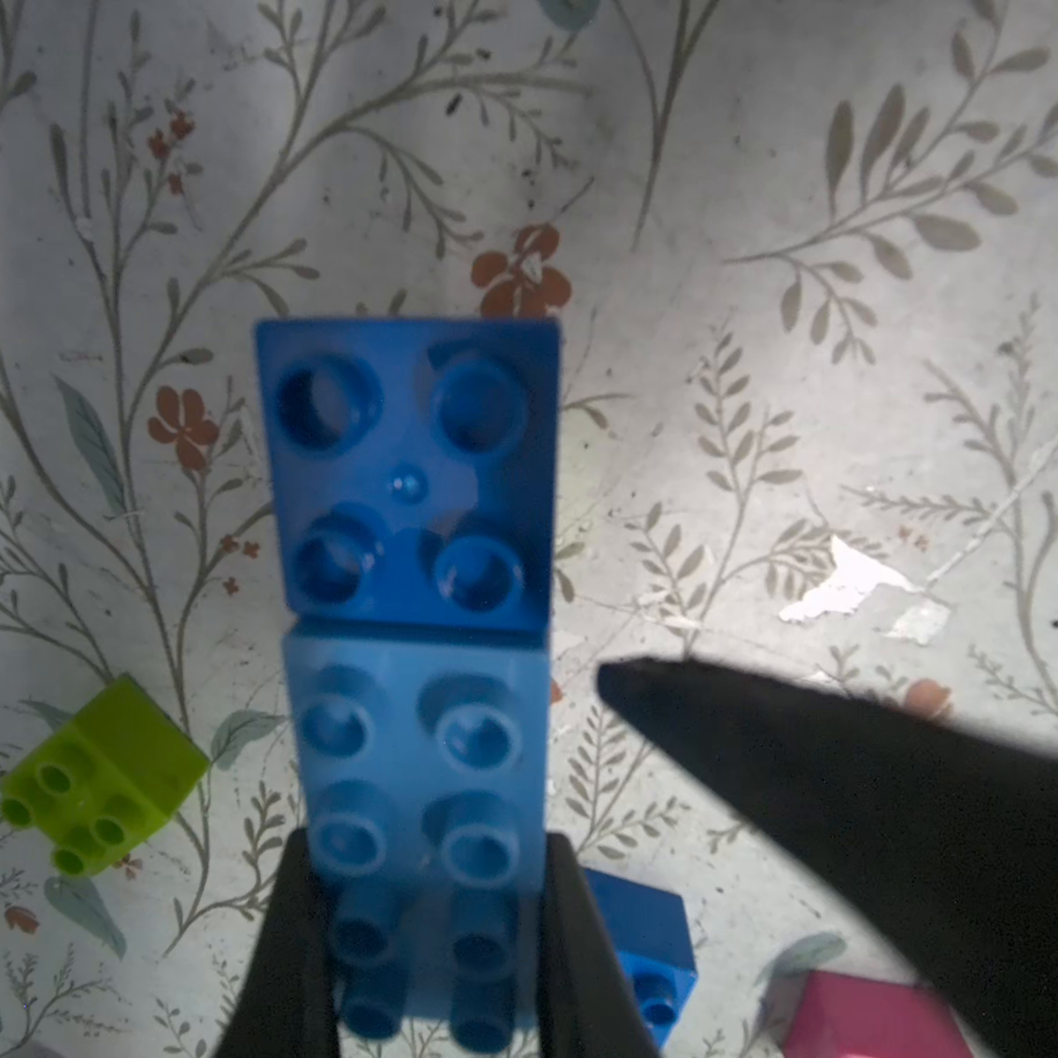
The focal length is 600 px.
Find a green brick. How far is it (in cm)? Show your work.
Location: (104, 778)
Edge pixels: (56, 732), (147, 838)
Apparent size = √((147 − 56)² + (838 − 732)²) = 140 px
Real size ≈ 3.1 cm
Distance from the camera = focal length × real size ÷ apparent size = 600 × 3.1 ÷ 140 = 13.3 cm
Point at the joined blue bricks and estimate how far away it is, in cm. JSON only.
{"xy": [419, 567], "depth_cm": 6.6}
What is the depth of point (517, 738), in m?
0.067
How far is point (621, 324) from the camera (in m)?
0.110
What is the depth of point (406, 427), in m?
0.061
